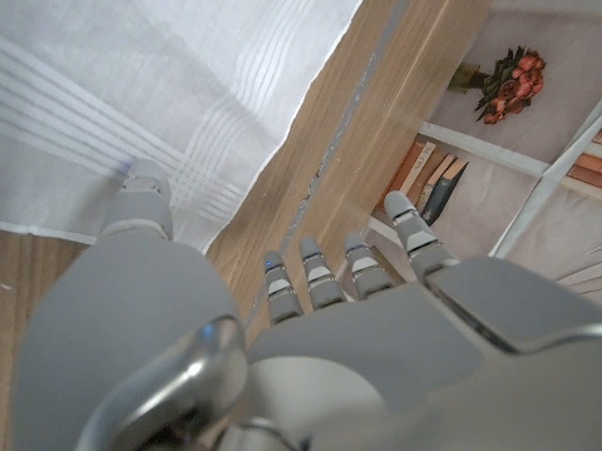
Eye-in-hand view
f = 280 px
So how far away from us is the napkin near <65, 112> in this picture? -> 104 mm
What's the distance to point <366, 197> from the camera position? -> 472 mm
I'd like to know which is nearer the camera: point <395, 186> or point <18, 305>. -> point <18, 305>
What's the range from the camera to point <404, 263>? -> 512 mm
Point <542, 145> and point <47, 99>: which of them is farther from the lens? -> point <542, 145>
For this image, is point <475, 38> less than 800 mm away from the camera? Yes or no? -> yes
